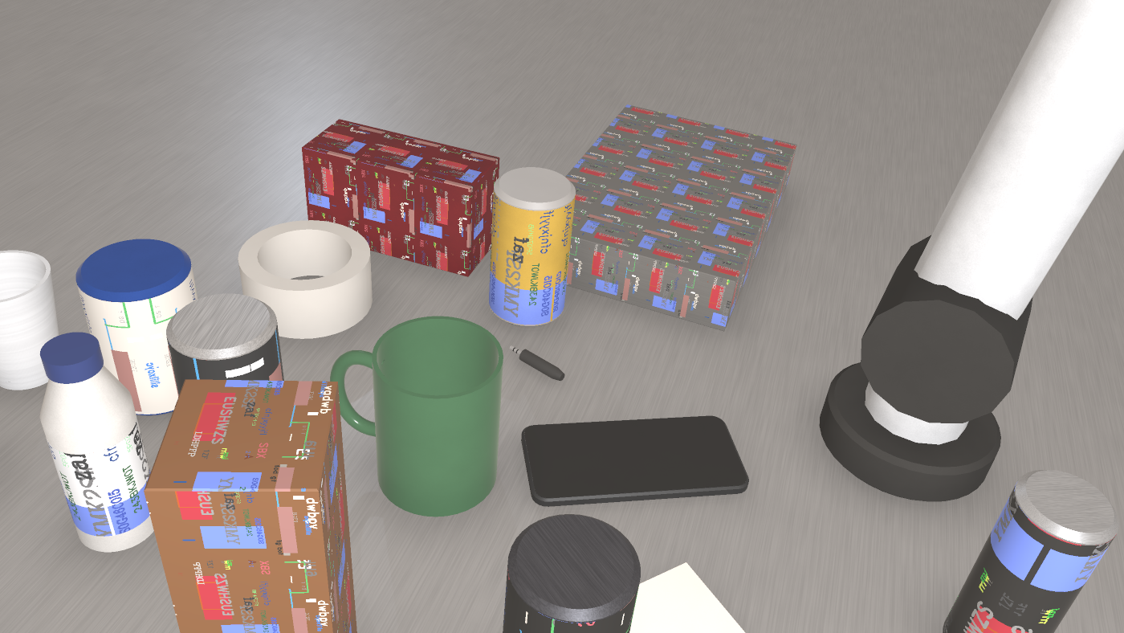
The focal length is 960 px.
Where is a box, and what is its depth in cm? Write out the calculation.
Position in the image: (403, 193)
Opposite edges: (383, 253), (411, 136)
Span in the image = sqrt((411 - 383)^2 + (253 - 136)^2) = 120 px
Real span ≈ 10.9 cm
Distance = focal length * real span / span in the image = 960 * 10.9 / 120 = 87.2 cm
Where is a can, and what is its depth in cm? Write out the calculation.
Position in the image: (530, 245)
Opposite edges: (528, 326), (535, 167)
Span in the image = sqrt((535 - 528)^2 + (326 - 167)^2) = 159 px
Real span ≈ 13.3 cm
Distance = focal length * real span / span in the image = 960 * 13.3 / 159 = 80.3 cm
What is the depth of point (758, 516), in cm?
67.1
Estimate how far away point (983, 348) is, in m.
0.614
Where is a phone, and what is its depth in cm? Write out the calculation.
Position in the image: (631, 460)
Opposite edges: (526, 466), (737, 452)
Span in the image = sqrt((737 - 526)^2 + (466 - 452)^2) = 211 px
Real span ≈ 15.6 cm
Distance = focal length * real span / span in the image = 960 * 15.6 / 211 = 71.0 cm
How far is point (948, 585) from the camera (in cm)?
63.6
